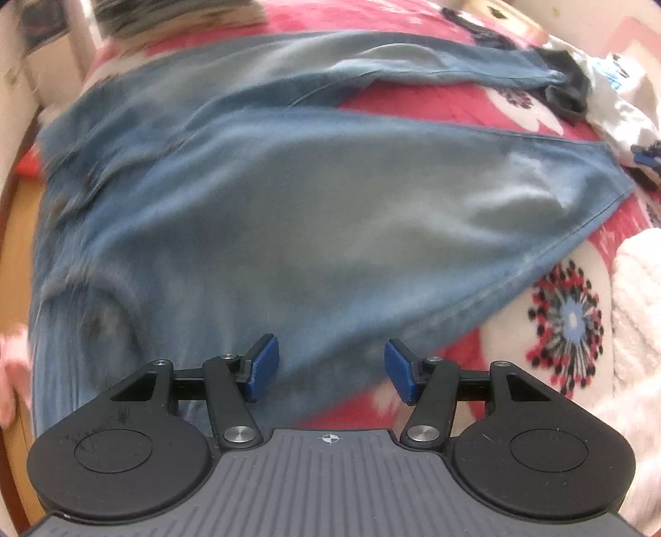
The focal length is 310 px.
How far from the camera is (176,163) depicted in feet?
0.577

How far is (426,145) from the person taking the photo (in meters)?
0.242

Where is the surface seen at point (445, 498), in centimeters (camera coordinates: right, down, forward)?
(2.1, 4.1, 4.2)

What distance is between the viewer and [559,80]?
1.372 feet

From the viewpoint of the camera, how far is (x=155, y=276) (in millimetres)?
152

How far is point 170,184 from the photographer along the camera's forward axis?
16.9cm

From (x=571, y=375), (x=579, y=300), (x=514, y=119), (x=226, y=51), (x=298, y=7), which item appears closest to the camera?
(x=571, y=375)

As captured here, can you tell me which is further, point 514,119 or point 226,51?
point 514,119

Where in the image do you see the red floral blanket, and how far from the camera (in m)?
(566, 318), 0.216 m

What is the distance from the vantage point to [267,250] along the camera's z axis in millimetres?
173

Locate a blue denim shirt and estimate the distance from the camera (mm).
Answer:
(289, 198), 182 mm

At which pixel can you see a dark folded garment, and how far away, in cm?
(566,95), 39.9 cm

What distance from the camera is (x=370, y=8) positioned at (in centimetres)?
43.9

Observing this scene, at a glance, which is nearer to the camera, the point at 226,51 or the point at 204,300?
the point at 204,300

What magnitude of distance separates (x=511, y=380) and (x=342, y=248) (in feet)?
0.414

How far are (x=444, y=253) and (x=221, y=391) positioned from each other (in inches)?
6.95

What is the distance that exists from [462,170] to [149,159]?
0.253 meters

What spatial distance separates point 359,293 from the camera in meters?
0.181

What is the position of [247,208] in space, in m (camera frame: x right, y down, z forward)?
(-0.049, -0.037, 0.173)

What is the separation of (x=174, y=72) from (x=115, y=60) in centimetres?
16.6
